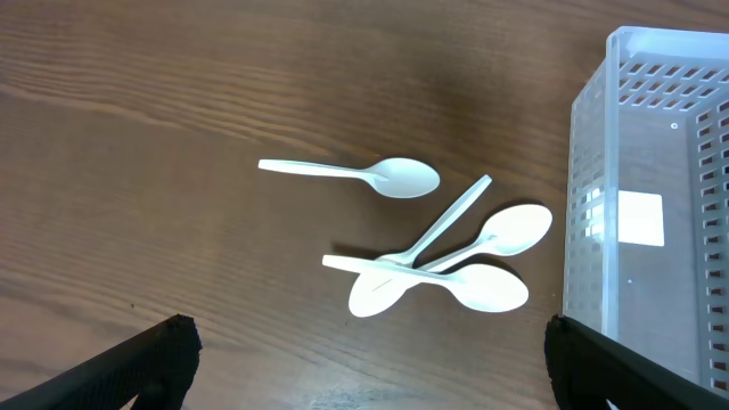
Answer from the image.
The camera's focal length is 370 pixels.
Prompt: Which sits further from the lens, the point at (74,75) or the point at (695,196)?
Response: The point at (74,75) sits farther back.

Prompt: I need to know: is the point at (37,64) over 60 centimetres from the camera? Yes or no?
Response: no

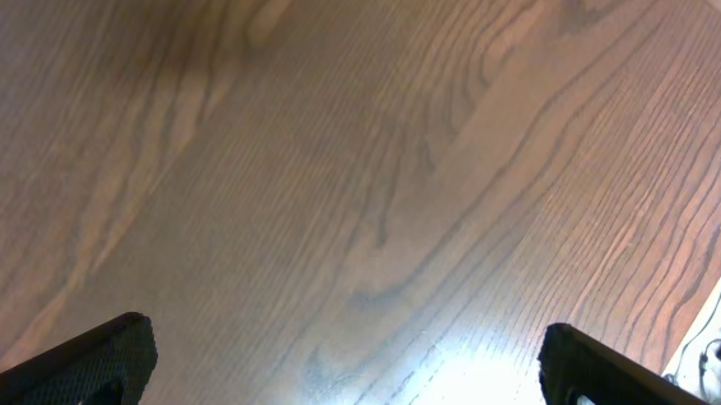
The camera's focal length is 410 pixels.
Prompt: I need to know: is the point at (692,64) over 60 centimetres from the camera? Yes or no?
Response: no

